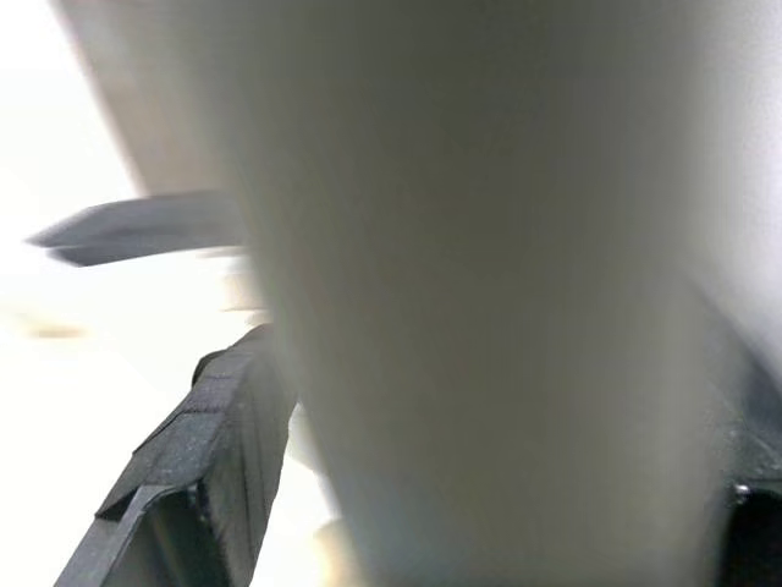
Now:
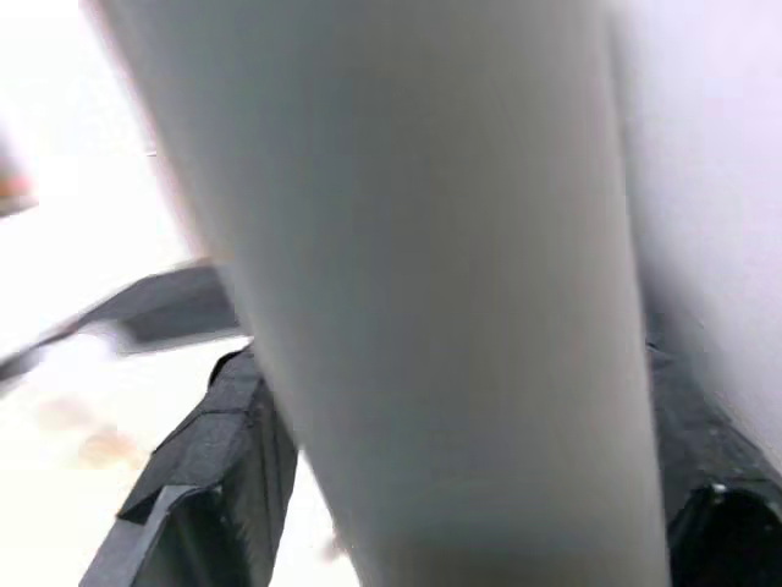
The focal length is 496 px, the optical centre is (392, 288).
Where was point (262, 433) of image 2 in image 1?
on the gripper
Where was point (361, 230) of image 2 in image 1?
out of view
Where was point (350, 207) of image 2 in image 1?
out of view
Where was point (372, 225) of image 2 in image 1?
out of view
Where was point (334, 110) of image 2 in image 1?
out of view
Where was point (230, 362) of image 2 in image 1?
on the gripper
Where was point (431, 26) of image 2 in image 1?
out of view
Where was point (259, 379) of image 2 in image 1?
on the gripper
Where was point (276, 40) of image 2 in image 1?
out of view
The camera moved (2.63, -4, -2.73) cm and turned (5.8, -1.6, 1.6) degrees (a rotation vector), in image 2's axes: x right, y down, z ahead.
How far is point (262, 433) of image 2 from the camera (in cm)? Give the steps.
In image 1: it moves with the camera, so can't triangulate
Estimated depth ≈ 6.8 cm
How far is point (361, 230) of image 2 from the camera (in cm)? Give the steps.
In image 1: out of view, so can't triangulate
Estimated depth ≈ 4.3 cm
